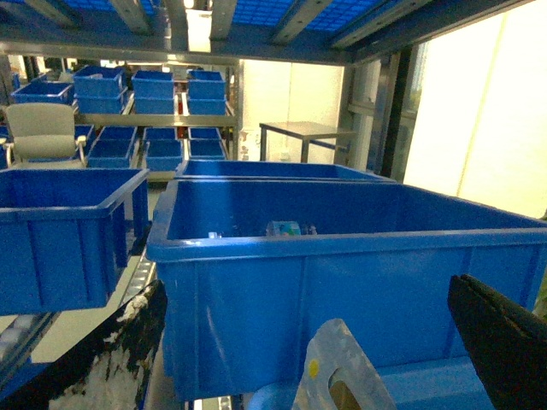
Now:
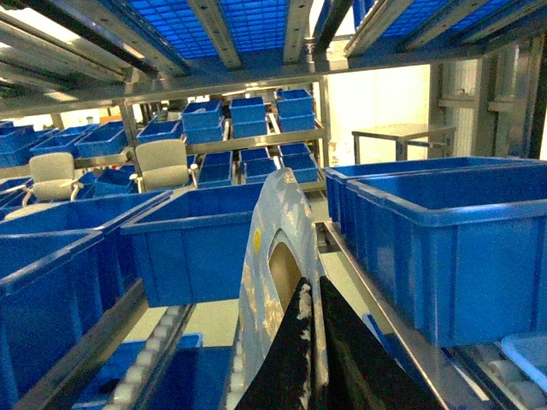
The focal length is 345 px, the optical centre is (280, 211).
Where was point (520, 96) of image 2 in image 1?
[379, 111]
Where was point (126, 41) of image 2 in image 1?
out of view
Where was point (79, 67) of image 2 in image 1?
out of view
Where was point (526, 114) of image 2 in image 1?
[384, 131]
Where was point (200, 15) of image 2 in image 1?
out of view
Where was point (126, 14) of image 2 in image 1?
out of view
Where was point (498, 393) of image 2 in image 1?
out of view
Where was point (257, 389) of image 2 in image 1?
on the gripper
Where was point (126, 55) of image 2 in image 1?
out of view
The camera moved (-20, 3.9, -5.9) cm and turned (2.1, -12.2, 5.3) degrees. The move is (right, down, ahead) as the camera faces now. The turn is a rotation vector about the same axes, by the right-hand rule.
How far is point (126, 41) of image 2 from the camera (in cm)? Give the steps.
Match in image 1: out of view, so can't triangulate
Depth by eye ≈ 62.8 cm
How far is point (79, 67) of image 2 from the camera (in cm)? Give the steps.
Match in image 1: out of view, so can't triangulate
Depth by eye ≈ 75.1 cm
